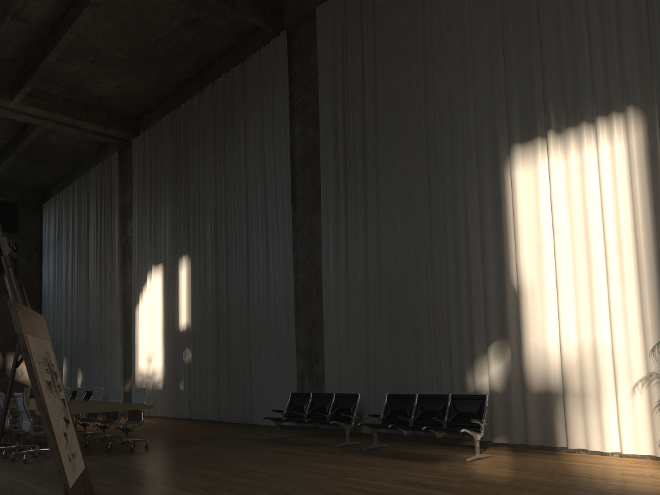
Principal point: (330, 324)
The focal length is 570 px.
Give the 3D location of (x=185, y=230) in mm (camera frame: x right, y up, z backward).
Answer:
(-3852, 2505, -15146)

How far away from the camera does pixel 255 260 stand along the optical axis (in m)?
12.9

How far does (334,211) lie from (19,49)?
948 cm

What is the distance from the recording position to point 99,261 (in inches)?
764

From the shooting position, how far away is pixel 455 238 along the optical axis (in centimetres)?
903

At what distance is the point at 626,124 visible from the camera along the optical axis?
23.7 feet

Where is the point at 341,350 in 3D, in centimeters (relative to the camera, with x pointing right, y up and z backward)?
(22, -50, -1086)

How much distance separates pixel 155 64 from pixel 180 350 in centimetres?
754

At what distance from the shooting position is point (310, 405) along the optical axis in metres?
10.2

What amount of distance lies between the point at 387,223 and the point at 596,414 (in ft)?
15.5

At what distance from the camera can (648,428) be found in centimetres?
693

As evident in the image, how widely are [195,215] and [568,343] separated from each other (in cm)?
1044

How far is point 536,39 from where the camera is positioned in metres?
8.16

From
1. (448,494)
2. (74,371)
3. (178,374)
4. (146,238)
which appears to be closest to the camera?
(448,494)

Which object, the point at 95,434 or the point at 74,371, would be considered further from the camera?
the point at 74,371

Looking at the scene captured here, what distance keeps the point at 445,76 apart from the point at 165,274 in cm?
975

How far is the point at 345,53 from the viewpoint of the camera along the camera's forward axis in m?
10.9

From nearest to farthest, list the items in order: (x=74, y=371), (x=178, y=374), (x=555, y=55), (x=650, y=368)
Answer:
(x=650, y=368)
(x=555, y=55)
(x=178, y=374)
(x=74, y=371)

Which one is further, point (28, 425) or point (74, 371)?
point (74, 371)

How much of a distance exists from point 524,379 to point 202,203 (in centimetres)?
976

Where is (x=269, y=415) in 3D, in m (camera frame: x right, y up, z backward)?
(-1.33, -1.99, -12.34)

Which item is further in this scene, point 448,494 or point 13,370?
point 448,494

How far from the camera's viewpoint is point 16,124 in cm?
1806
